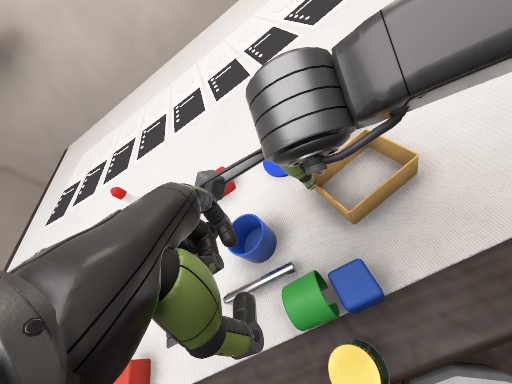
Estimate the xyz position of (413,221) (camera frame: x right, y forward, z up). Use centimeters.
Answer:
(22.4, 31.3, -4.2)

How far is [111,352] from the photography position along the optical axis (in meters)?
0.061

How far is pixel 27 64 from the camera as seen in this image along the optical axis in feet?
5.843

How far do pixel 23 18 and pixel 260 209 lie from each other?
2.431 meters

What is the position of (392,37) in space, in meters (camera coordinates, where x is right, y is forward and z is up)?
(0.069, 0.111, 0.078)

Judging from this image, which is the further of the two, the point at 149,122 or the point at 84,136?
the point at 84,136

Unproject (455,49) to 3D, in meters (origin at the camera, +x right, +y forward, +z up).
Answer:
(0.091, 0.100, 0.065)

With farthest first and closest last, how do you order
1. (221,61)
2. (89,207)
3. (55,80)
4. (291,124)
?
(55,80) > (221,61) > (89,207) > (291,124)

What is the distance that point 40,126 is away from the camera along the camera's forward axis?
211.2 centimetres

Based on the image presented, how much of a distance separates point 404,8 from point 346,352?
11.48 inches

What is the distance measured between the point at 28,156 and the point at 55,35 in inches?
50.67

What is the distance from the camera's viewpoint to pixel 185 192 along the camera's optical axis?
0.127 meters

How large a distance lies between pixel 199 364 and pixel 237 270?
15.7 cm

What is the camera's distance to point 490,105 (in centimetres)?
34.0

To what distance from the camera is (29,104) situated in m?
1.968

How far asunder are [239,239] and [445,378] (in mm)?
640

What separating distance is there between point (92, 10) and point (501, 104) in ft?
8.017

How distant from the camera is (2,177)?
2222 millimetres

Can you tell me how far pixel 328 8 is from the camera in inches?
29.45

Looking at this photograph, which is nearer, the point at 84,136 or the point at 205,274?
the point at 205,274

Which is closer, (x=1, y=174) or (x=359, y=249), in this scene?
(x=359, y=249)

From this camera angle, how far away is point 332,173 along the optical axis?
0.409 metres

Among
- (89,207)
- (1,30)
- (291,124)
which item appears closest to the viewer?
(291,124)
